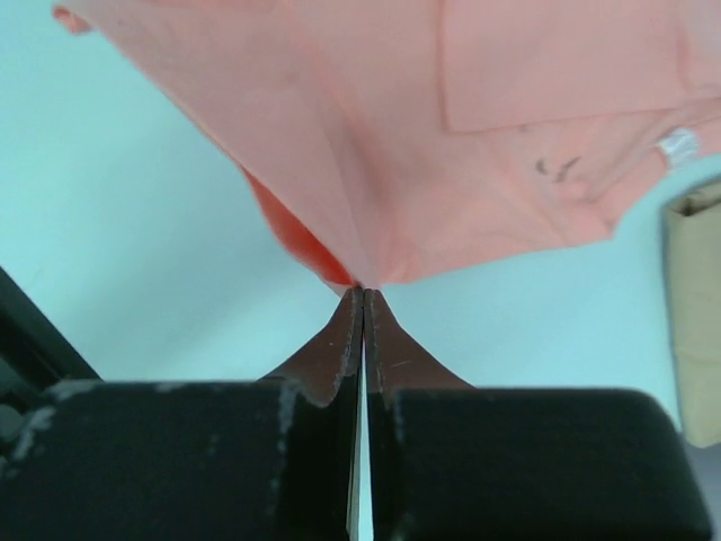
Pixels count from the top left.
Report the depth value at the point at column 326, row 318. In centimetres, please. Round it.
Looks like 31 cm.

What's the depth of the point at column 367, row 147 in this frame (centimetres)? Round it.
It's 29 cm away.

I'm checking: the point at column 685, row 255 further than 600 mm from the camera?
No

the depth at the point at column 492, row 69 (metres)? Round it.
Approximately 0.28 m.

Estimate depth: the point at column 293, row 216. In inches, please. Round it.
I'd estimate 11 in.

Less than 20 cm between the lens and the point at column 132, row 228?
No

